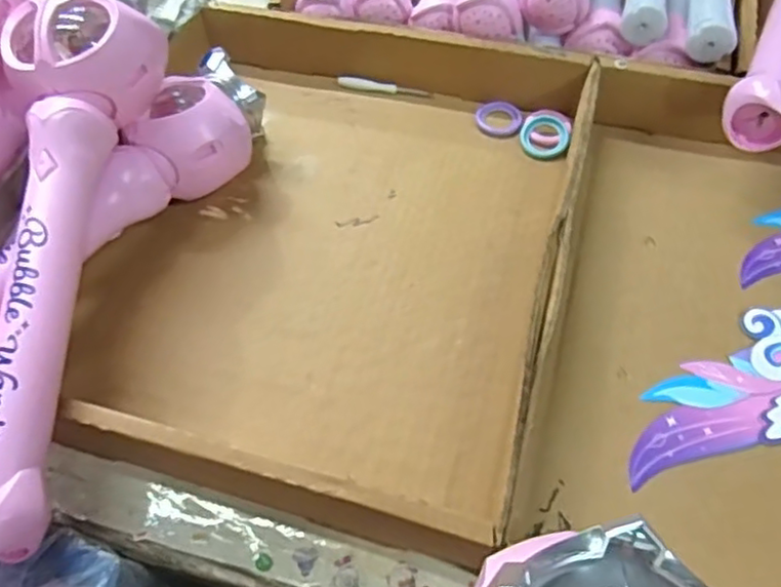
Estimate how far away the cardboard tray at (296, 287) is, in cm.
47.7
